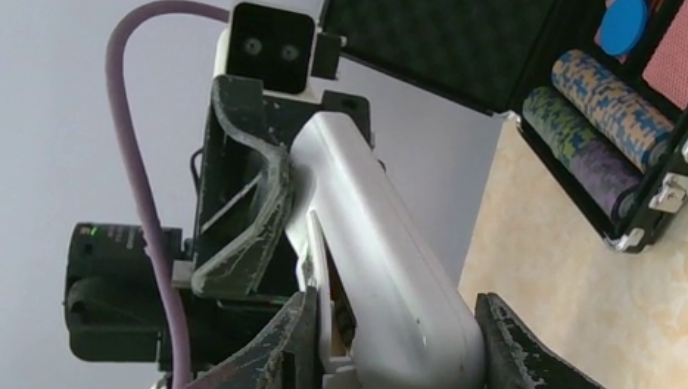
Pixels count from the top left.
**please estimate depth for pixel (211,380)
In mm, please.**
About 95 millimeters.

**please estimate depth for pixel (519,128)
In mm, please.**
About 596 millimeters.

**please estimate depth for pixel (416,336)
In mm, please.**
About 121 millimeters.

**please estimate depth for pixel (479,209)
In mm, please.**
About 721 millimeters.

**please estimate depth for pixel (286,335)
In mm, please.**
About 114 millimeters.

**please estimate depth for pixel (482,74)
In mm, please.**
About 611 millimeters.

